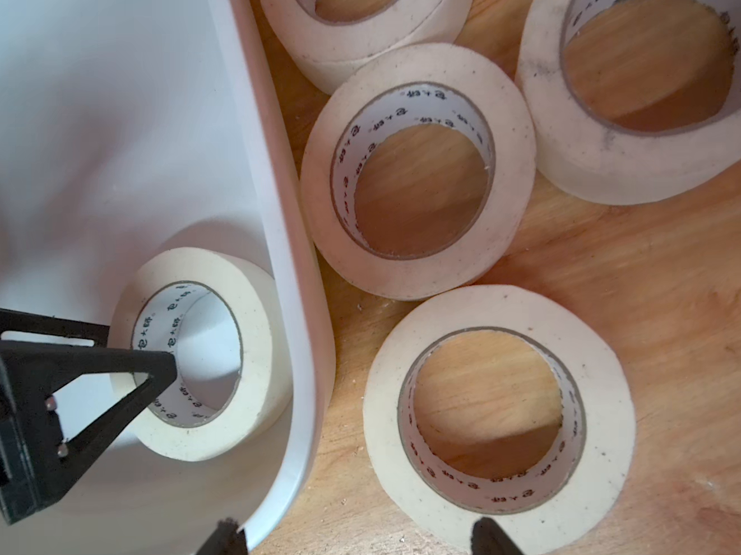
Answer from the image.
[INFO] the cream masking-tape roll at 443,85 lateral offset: Right by 0.040 m.
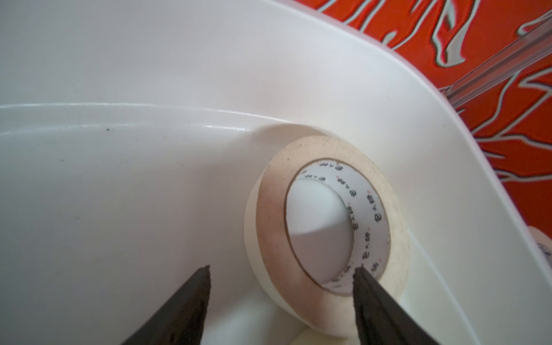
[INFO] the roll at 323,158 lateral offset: Right by 0.032 m.
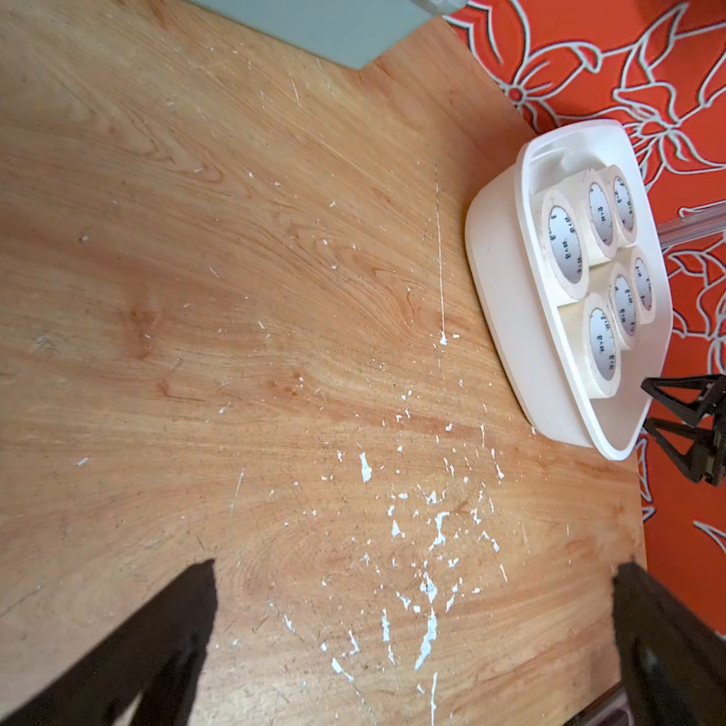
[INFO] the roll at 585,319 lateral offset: Right by 0.187 m.
